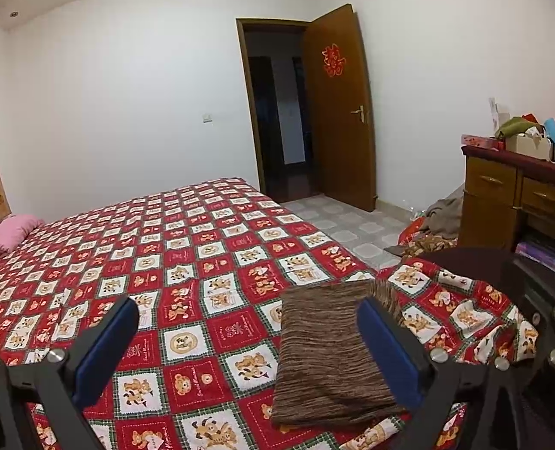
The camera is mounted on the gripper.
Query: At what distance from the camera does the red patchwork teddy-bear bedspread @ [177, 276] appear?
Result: 62.6 centimetres, roughly.
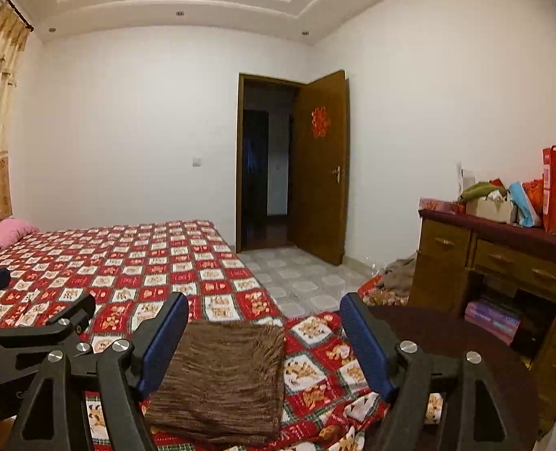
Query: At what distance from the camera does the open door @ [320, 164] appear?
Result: 265.0 centimetres, roughly.
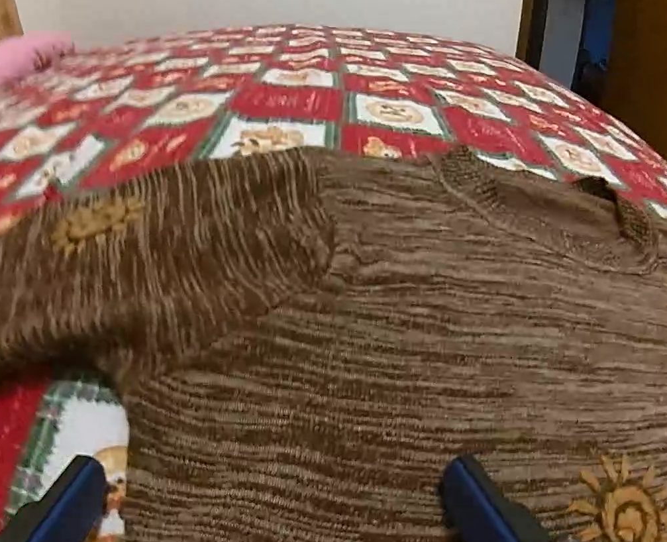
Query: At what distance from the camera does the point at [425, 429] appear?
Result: 11.5 centimetres, roughly.
